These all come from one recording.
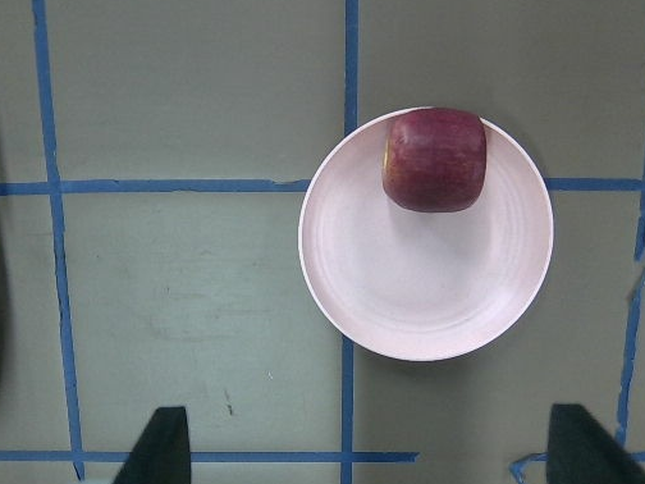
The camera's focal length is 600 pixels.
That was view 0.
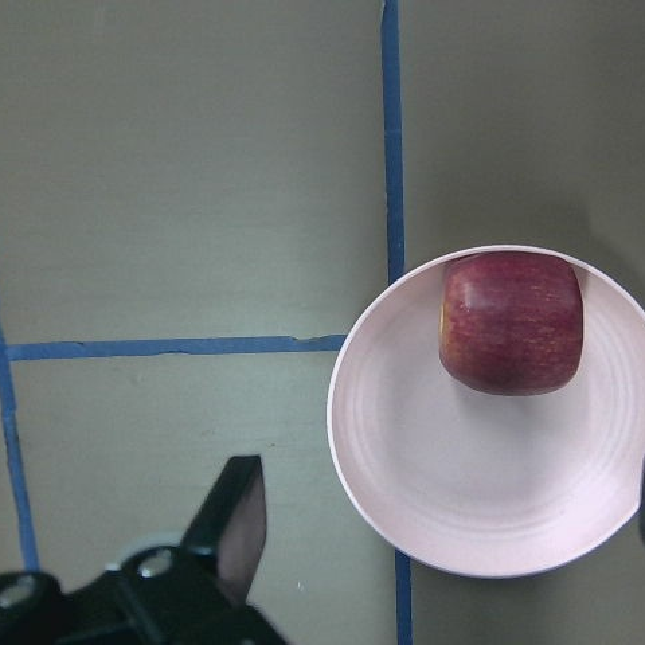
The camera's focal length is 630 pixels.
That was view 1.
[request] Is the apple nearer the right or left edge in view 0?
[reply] right
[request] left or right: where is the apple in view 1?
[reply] right
